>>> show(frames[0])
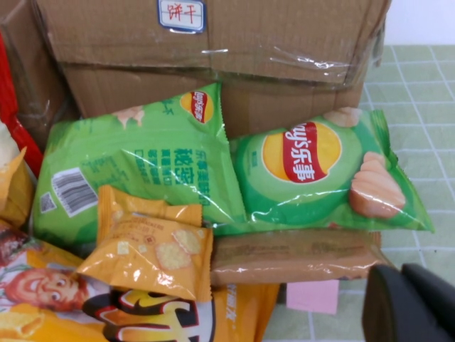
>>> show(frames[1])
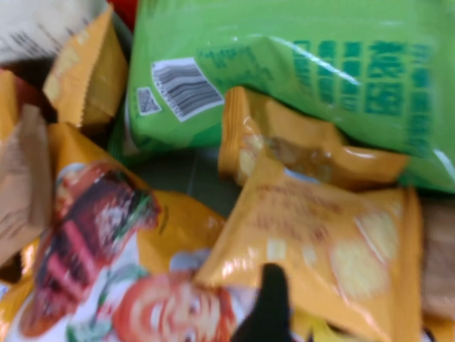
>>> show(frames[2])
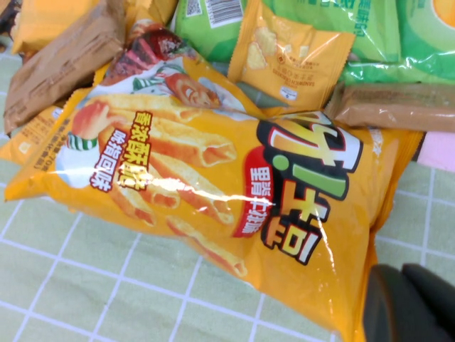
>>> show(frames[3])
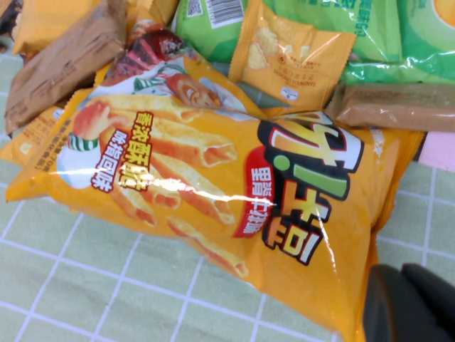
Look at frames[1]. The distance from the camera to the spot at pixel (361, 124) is 0.186 meters.
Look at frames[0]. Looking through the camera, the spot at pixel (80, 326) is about 0.246 meters away.
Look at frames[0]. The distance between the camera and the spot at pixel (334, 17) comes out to 0.321 meters.
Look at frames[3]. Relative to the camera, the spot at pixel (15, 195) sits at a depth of 0.257 meters.
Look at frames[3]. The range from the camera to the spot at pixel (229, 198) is 0.237 meters.
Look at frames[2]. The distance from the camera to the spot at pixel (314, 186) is 0.243 meters.
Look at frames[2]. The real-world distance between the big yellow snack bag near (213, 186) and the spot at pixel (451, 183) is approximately 0.192 meters.
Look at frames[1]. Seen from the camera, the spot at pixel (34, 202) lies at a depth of 0.199 meters.
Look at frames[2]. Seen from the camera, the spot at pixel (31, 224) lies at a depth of 0.331 meters.
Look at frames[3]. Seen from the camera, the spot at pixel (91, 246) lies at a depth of 0.319 meters.
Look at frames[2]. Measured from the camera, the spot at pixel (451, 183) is 0.318 meters away.
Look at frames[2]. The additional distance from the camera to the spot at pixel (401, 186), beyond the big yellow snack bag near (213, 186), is 0.082 meters.
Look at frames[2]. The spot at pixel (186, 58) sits 0.295 meters from the camera.
